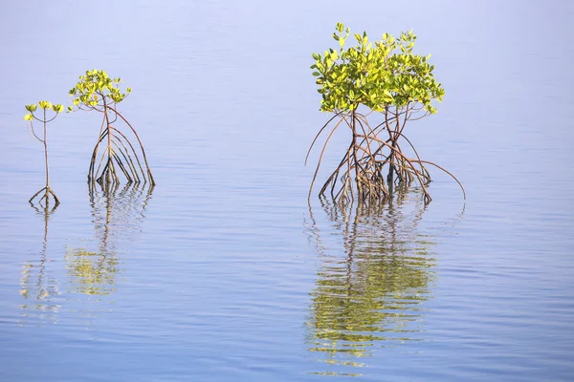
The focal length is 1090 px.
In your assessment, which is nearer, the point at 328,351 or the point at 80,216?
the point at 328,351

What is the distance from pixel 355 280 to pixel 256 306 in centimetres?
324

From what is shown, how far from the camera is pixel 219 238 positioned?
1152 inches

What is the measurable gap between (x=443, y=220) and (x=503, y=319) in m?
11.9

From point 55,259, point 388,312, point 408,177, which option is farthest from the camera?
point 408,177

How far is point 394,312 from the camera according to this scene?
21406mm

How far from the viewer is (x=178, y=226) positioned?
30781mm

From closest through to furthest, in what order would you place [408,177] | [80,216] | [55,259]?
[55,259] → [80,216] → [408,177]

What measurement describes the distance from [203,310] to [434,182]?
21454mm

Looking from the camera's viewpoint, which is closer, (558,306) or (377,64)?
(558,306)

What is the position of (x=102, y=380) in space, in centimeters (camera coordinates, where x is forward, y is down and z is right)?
(1738, 303, -294)

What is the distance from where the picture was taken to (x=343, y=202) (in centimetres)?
3478

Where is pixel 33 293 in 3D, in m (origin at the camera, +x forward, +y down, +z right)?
(22.30, 2.10, -5.18)

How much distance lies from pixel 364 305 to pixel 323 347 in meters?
3.02

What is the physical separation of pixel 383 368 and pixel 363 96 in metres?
15.3

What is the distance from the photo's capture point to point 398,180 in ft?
134

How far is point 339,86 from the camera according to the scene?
31906 millimetres

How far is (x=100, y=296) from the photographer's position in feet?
72.7

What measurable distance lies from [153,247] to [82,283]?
4354mm

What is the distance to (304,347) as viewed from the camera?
19062mm

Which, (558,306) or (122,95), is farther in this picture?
(122,95)

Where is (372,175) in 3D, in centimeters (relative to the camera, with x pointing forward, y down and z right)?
(3550, -51, 279)

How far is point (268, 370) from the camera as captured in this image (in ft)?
58.6
